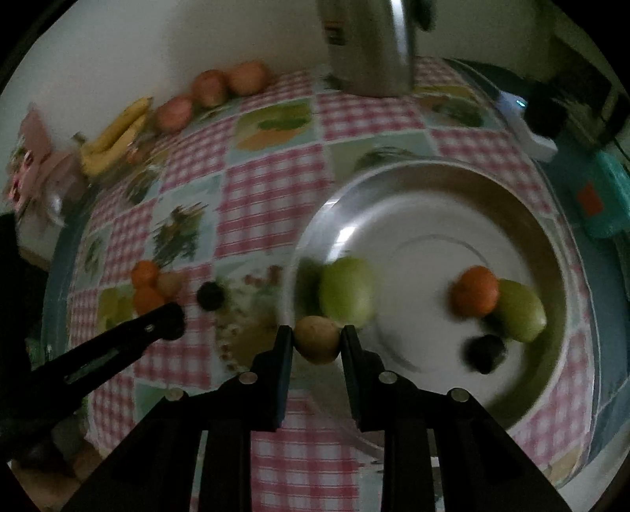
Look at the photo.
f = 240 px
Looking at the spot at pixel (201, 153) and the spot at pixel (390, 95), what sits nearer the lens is the spot at pixel (390, 95).
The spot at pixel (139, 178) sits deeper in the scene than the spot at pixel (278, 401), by 10.1 inches.
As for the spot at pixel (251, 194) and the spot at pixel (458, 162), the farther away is the spot at pixel (251, 194).
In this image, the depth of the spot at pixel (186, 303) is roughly 8.7 inches.
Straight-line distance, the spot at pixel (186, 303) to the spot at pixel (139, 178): 11.5 inches.
